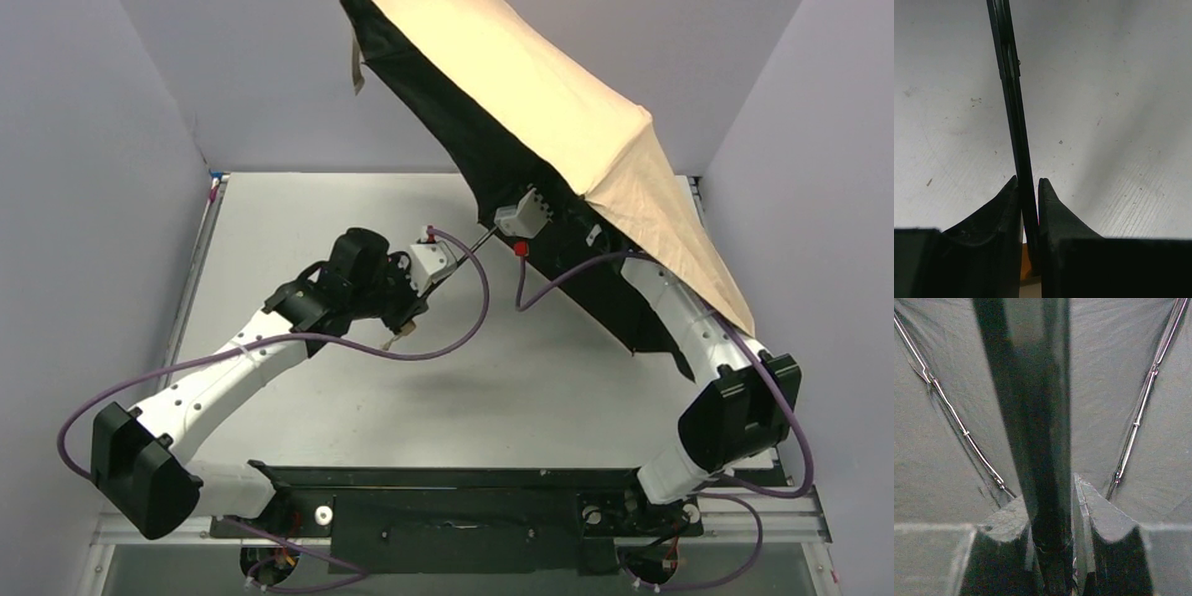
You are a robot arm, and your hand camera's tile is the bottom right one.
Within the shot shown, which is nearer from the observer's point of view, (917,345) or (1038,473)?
(1038,473)

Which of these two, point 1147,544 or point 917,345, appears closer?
point 1147,544

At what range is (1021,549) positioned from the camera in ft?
0.205

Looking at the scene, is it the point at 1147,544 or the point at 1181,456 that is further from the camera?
the point at 1181,456

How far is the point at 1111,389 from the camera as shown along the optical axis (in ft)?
1.259

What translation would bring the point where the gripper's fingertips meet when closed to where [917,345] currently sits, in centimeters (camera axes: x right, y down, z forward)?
(-20.4, -17.5, 28.3)

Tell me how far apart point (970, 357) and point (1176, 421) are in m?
0.324

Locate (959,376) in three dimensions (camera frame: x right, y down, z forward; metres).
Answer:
(-0.125, -0.108, 0.423)

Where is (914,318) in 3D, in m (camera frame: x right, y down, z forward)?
(-0.201, -0.202, 0.437)

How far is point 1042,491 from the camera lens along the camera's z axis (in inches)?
3.02

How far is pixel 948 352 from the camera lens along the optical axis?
1.410 ft

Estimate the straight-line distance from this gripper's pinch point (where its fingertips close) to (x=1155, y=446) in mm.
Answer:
262

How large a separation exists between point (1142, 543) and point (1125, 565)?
11 millimetres

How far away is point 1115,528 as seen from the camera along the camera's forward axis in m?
0.074

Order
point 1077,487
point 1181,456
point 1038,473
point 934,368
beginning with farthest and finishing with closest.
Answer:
1. point 934,368
2. point 1181,456
3. point 1077,487
4. point 1038,473

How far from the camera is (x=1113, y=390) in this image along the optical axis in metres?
0.383

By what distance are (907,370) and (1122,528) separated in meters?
0.455

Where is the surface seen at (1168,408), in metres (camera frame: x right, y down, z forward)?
(0.179, -0.054, 0.368)

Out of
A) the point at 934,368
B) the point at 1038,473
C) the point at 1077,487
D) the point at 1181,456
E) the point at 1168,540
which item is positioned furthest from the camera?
the point at 934,368

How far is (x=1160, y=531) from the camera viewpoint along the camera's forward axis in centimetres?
3.3

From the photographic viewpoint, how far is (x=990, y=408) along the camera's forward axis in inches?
16.28

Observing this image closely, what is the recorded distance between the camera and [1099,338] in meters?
0.388

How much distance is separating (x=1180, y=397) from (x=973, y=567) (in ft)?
1.300

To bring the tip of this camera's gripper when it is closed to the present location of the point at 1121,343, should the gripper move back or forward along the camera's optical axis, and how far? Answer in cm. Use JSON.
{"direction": "forward", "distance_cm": 23.6}

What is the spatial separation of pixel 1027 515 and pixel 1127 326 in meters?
0.381

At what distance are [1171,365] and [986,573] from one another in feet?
1.308

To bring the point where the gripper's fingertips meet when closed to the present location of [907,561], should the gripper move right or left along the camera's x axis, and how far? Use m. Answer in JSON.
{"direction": "left", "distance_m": 0.025}
